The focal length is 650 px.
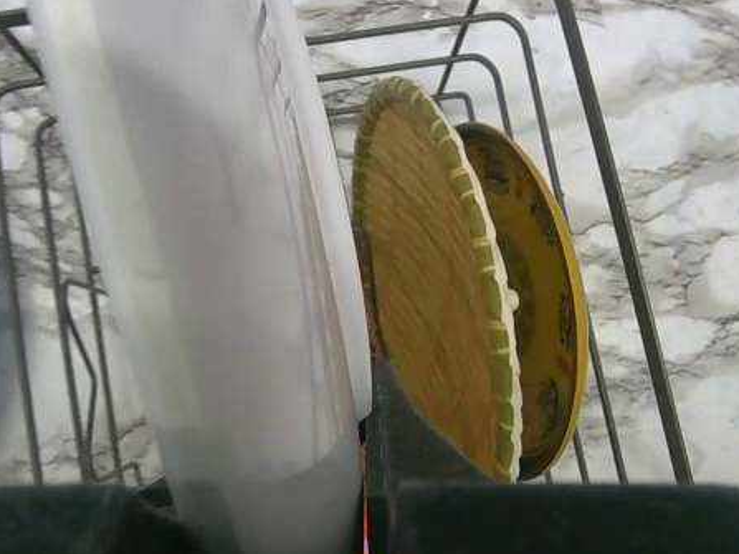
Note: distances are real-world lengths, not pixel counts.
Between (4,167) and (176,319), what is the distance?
0.327 meters

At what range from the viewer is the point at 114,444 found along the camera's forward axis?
0.327 metres

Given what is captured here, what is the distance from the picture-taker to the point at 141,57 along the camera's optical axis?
0.233ft

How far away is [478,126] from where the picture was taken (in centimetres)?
25.7

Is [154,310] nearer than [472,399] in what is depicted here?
Yes

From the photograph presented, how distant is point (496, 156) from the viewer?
0.243 m

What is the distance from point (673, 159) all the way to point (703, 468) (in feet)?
0.578

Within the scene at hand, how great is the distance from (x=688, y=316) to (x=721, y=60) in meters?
0.158

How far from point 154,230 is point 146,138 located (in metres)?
0.010

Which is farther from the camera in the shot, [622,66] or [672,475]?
[622,66]

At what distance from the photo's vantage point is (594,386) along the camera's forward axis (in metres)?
0.355

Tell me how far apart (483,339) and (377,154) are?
126 mm

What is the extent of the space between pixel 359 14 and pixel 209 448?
0.345 m

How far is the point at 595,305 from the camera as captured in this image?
0.361m

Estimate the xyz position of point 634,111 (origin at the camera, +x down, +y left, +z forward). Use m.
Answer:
(-0.097, -0.155, 0.381)

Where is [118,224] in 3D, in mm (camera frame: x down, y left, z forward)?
(-6, 28, 73)

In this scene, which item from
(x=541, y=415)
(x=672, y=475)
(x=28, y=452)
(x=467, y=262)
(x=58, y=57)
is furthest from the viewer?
(x=672, y=475)

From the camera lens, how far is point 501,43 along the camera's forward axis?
14.96 inches

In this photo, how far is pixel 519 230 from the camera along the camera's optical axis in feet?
0.755

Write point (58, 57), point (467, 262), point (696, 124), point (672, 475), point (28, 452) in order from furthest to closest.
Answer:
point (696, 124) > point (672, 475) > point (28, 452) > point (467, 262) > point (58, 57)

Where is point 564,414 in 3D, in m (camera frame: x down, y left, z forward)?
(0.047, -0.067, 0.221)

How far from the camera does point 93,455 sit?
12.92 inches

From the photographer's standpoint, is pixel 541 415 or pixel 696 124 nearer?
pixel 541 415
